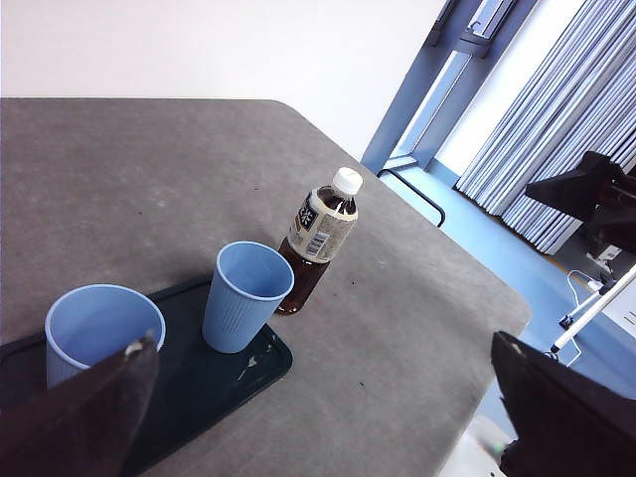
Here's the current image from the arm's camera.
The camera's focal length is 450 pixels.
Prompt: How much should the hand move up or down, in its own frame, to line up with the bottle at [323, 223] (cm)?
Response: 9.1 cm down

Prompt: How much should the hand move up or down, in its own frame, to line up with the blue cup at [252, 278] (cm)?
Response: 15.1 cm down

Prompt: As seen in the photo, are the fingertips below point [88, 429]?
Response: no

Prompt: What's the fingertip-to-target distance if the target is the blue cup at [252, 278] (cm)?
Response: 39.9 cm

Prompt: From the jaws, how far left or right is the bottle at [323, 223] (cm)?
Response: 0.4 cm left

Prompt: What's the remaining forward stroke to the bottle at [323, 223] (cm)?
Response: 38.3 cm

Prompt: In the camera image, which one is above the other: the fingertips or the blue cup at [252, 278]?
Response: the blue cup at [252, 278]

